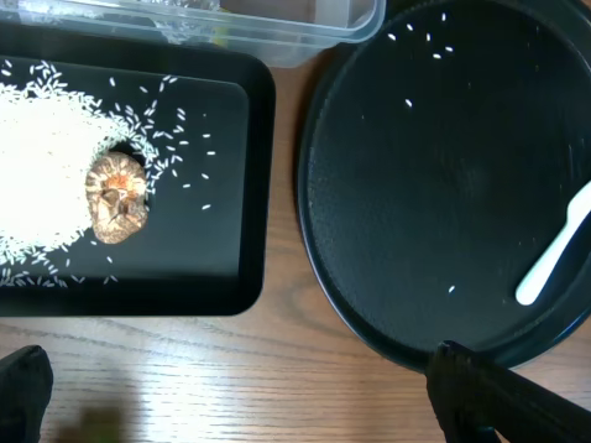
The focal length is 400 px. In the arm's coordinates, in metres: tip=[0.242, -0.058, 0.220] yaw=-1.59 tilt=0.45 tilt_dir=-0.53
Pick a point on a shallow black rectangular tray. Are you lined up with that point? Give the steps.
Shallow black rectangular tray: at (189, 265)
Going straight down, the gripper lands at: (172, 245)
Offset right in the picture ≈ 0.013 m
Offset up in the picture ≈ -0.016 m
Picture right, in the arm's axes = (cos(yaw), sin(yaw)) = (cos(-1.59), sin(-1.59)) = (-0.019, -1.000)
Picture up, in the arm's axes = (-sin(yaw), cos(yaw)) = (1.000, -0.019)
Move = offset right × picture right + offset up × picture up = 0.013 × (-0.019, -1.000) + (-0.016) × (1.000, -0.019) = (-0.016, -0.013) m
New position = tip + move = (0.242, -0.058) + (-0.016, -0.013) = (0.226, -0.071) m
Length of the move = √((-0.016)² + (-0.013)²) = 0.021 m
Lined up (within 0.02 m)? 0.021 ≥ 0.02, so no
